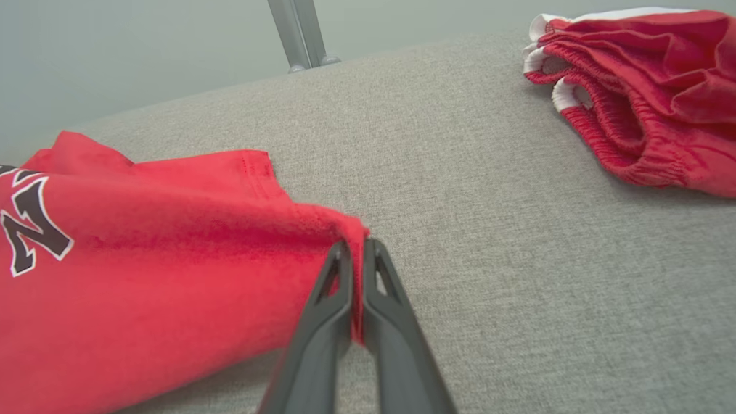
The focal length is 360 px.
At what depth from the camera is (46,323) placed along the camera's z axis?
0.15 metres

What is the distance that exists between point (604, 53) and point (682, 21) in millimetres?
40

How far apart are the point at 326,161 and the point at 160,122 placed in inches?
7.57

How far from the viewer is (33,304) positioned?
0.507 feet

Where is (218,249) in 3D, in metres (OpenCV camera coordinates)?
(-0.066, 0.019, 0.154)

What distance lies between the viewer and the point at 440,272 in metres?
0.16

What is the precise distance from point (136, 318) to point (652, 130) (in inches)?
9.41

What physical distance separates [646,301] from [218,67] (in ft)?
2.19

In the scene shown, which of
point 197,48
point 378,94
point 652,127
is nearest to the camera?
point 652,127

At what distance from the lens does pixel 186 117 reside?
0.31m

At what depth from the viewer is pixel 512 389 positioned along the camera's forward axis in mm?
130

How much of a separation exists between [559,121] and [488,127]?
4.2cm

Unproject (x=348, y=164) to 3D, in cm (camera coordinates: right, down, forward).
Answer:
(-1.2, -2.6, 22.1)

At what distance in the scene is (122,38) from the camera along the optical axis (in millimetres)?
564

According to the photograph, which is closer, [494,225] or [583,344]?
[583,344]

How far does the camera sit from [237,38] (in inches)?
23.19

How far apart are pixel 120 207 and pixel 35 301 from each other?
2.66 inches

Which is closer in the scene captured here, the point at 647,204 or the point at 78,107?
the point at 647,204

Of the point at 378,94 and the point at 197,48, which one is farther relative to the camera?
the point at 197,48

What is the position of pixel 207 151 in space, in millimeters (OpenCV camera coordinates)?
(-120, -42, 261)

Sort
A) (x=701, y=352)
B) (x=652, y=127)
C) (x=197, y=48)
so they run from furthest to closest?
(x=197, y=48)
(x=652, y=127)
(x=701, y=352)

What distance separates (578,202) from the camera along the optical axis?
0.18 meters

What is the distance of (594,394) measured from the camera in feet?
0.41
